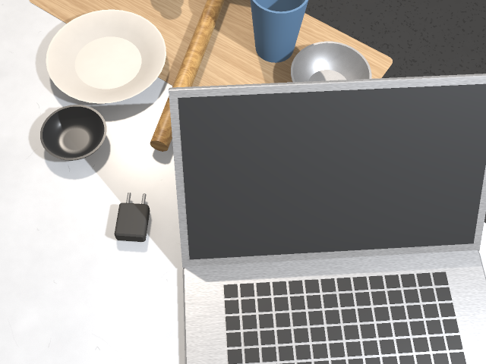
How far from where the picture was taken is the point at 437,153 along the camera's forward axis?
74.7 centimetres

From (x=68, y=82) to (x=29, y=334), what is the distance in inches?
13.62

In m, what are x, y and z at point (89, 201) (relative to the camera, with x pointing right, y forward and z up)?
(-0.194, 0.846, -0.024)

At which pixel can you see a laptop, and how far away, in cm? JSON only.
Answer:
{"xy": [332, 221], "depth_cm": 77.7}

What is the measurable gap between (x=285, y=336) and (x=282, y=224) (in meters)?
0.126

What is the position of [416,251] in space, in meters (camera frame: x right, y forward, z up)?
(0.208, 0.805, -0.083)

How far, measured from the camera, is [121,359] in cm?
75.2

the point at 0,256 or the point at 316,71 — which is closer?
the point at 0,256

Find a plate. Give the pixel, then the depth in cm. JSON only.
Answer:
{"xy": [105, 56], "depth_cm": 95.0}

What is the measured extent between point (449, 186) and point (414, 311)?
14.8 cm

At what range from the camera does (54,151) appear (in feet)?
2.843

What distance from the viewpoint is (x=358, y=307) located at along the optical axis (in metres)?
0.773

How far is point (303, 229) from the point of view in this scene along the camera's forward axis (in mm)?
780

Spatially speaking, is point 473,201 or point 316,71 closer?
point 473,201

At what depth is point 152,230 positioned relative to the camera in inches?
32.62

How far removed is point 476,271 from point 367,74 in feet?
0.974

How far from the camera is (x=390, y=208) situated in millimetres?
775

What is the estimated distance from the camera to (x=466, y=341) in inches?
29.77

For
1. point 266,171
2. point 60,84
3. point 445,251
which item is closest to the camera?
point 266,171
